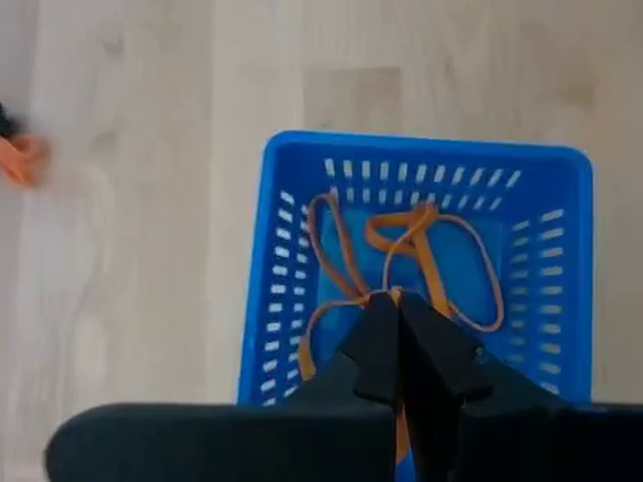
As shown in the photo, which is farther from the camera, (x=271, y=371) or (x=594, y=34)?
(x=594, y=34)

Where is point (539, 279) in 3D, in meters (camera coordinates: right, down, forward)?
(0.085, 0.015, 0.163)

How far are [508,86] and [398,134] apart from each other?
0.059m

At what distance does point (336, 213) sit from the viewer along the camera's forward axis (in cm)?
19.7

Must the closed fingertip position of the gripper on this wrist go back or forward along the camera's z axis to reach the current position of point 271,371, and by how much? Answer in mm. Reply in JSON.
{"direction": "forward", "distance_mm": 48}

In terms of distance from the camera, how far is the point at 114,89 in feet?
0.753

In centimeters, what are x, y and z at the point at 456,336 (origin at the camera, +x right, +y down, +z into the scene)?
(2.5, 1.8, 7.8)

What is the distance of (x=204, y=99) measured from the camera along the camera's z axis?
223 mm

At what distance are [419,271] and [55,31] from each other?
22.5 cm

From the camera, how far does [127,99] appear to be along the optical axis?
22.8cm

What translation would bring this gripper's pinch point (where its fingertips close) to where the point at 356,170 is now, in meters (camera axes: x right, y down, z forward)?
(-0.005, -0.047, 0.060)

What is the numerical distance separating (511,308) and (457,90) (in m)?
0.107

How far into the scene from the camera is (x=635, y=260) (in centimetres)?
18.7

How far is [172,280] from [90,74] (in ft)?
0.382

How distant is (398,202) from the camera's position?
191 millimetres

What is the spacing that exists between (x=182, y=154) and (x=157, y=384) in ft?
0.363

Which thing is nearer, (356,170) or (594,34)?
(356,170)

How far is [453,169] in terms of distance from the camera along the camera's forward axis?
0.159 m

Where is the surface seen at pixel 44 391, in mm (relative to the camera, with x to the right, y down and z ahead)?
(-129, 71, 212)

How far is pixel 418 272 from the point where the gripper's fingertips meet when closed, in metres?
0.092

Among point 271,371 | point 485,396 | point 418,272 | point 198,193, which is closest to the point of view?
point 485,396

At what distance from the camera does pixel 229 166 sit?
21.6 cm

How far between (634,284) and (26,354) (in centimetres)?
28.6

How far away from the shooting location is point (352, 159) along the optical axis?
16.1 centimetres

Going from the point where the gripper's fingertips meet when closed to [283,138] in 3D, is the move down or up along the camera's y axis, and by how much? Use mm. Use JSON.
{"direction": "up", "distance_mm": 56}

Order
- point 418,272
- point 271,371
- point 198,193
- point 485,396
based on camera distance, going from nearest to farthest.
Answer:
point 485,396
point 271,371
point 418,272
point 198,193

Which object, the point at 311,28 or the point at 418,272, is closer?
the point at 418,272
